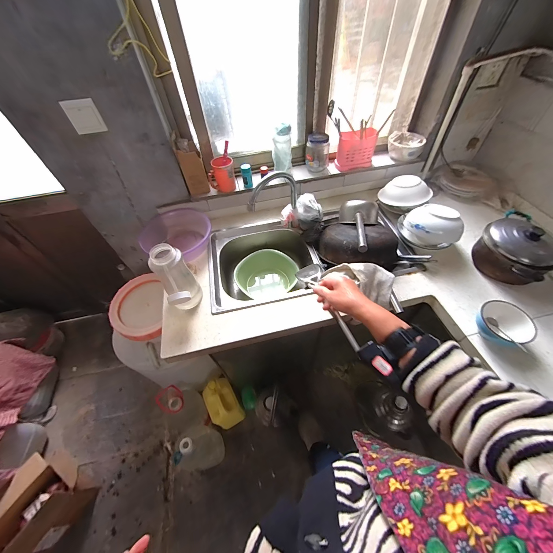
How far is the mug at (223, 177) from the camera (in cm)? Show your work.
Opposite edges: (222, 156), (222, 193)
Real span across the view ≈ 14.8 cm
Span in pixels = 193 − 156 = 37 px
Focal length ≈ 250 px
Depth = focal length × real span / span in pixels = 250 × 14.8 / 37 = 100.0 cm
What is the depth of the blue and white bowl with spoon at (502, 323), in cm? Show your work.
Opposite edges: (476, 323), (535, 323)
Real span across the view ≈ 16.4 cm
Span in pixels = 535 − 476 = 59 px
Depth = focal length × real span / span in pixels = 250 × 16.4 / 59 = 69.5 cm
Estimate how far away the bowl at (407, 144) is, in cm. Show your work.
Opposite edges: (387, 141), (426, 141)
Real span across the view ≈ 17.1 cm
Span in pixels = 426 − 387 = 39 px
Depth = focal length × real span / span in pixels = 250 × 17.1 / 39 = 109.6 cm
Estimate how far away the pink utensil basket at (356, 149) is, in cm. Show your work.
Opposite edges: (356, 130), (356, 169)
Real span across the view ≈ 16.5 cm
Span in pixels = 169 − 130 = 39 px
Depth = focal length × real span / span in pixels = 250 × 16.5 / 39 = 105.8 cm
